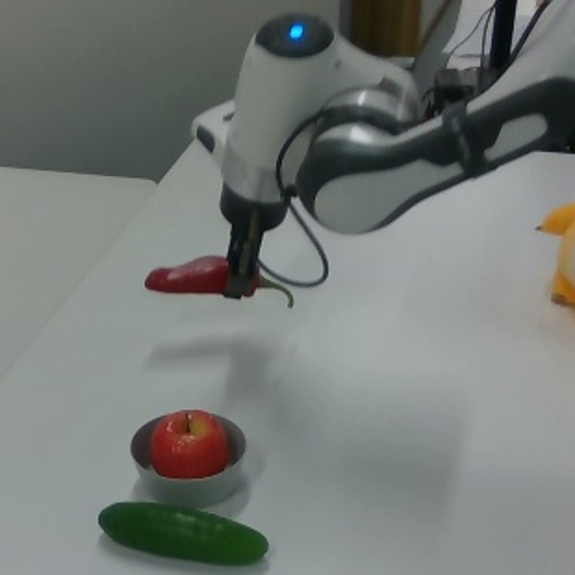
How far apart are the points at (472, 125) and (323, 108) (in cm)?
17.0
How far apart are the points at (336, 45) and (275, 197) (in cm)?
17.3
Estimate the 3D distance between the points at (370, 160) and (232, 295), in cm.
34.3
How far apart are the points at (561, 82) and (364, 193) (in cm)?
18.3
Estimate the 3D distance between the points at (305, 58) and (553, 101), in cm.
22.4
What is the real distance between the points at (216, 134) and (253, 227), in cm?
10.6
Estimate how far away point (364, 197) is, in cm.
101.5
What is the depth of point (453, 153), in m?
0.975
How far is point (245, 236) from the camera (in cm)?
122.2
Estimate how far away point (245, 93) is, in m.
1.072
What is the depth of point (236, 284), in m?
1.276
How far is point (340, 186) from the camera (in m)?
1.015
